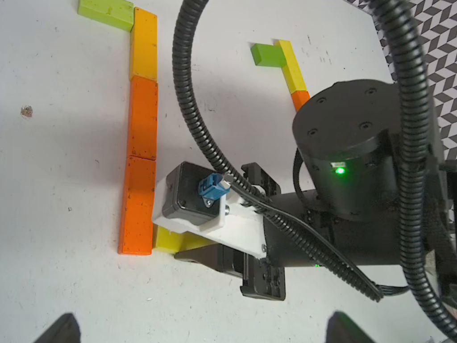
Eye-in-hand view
Do you know how far the fingertips are from the orange rectangular block at column 139, row 186 in centimetres? Digits only.
20.8
How big a vertical shift, in the gripper frame, aims the gripper at the yellow block at column 144, row 30 in centimetres? Digits only. Positive means down.
-4.4
Horizontally speaking, is the yellow block at column 144, row 30 right of the tool tip? Answer yes or no.
no
